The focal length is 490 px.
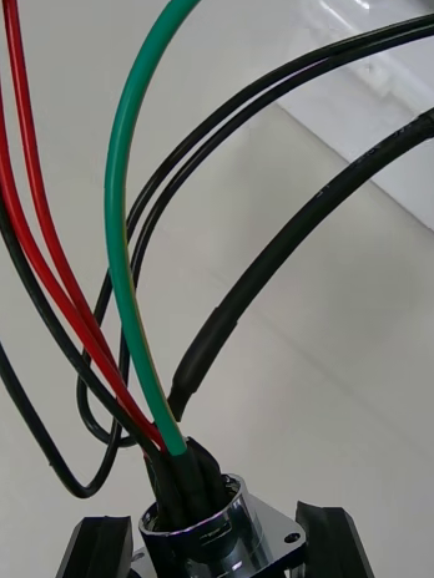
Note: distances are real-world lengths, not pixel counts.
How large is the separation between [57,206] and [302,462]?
0.718 feet

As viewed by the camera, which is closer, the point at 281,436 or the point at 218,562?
the point at 218,562

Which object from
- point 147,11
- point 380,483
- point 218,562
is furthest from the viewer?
point 147,11

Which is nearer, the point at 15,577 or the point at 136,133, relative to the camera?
the point at 15,577

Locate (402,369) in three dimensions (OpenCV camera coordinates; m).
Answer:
(0.122, 0.053, 0.317)

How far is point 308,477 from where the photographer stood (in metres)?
0.289

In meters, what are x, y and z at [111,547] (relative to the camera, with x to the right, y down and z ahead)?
(-0.018, 0.045, 0.084)

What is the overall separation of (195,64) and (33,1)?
120mm

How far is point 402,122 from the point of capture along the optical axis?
30.1cm

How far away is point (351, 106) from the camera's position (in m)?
0.319

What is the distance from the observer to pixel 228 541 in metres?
0.087

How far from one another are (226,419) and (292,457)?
0.046 m

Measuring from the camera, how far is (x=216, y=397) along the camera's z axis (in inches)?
11.54

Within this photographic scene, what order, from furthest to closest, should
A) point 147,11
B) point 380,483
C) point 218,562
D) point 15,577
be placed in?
point 147,11, point 380,483, point 15,577, point 218,562

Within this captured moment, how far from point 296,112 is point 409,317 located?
16.6cm

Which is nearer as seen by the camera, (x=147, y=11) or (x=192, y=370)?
(x=192, y=370)

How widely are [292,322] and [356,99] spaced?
0.148 metres

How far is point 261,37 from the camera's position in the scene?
1.222ft

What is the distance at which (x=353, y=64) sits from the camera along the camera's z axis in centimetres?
29.2

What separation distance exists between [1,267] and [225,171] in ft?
0.510

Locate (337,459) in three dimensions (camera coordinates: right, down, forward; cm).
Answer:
(7.4, 10.5, 29.5)

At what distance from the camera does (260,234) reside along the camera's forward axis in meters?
0.327

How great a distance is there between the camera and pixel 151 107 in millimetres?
340
